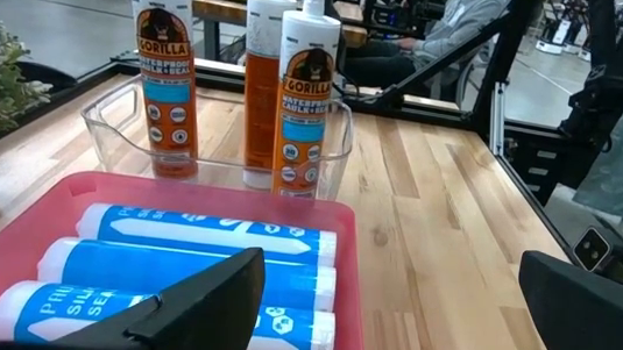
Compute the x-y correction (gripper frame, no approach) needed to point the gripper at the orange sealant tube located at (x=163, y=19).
7.7 in left and 3.8 in up

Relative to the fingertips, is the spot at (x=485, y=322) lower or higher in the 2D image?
Lower

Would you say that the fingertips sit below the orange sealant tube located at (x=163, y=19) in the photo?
Yes

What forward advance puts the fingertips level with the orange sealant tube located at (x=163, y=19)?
Roughly 10.9 in

